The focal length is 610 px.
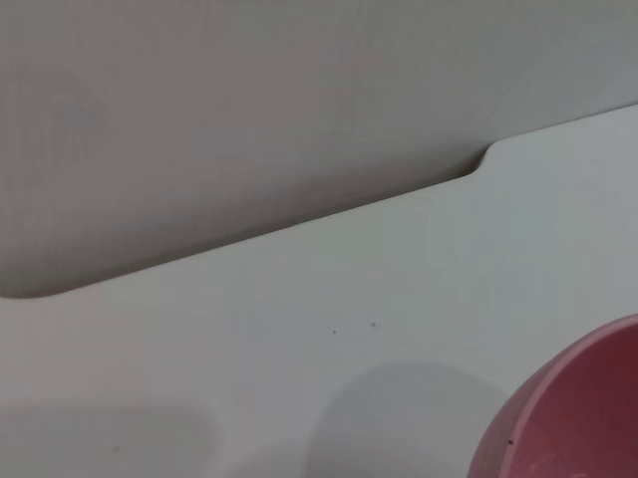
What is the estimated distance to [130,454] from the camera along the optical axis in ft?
0.870

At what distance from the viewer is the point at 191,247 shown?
382 mm

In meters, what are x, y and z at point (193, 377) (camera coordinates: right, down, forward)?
(-0.057, 0.066, 0.296)

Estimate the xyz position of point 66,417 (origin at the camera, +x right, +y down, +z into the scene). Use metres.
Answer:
(-0.108, 0.078, 0.270)

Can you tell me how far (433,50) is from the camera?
1.177ft

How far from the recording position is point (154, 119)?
291 mm

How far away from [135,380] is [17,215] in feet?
0.323

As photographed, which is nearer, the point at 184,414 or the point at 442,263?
the point at 184,414

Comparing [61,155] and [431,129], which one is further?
[431,129]

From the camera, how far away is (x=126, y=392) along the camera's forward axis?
0.283 meters

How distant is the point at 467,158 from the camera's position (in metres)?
0.485

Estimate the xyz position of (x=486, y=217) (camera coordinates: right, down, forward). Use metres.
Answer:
(0.122, -0.017, 0.424)

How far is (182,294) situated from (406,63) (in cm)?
18.4

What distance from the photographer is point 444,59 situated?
0.370 m

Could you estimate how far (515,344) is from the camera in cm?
35.4

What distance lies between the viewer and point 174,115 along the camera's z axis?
0.295m

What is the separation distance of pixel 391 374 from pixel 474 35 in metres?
0.208

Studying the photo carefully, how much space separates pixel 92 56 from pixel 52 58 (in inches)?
0.60

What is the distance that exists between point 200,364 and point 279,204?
13.3 cm

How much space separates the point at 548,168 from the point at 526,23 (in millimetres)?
134
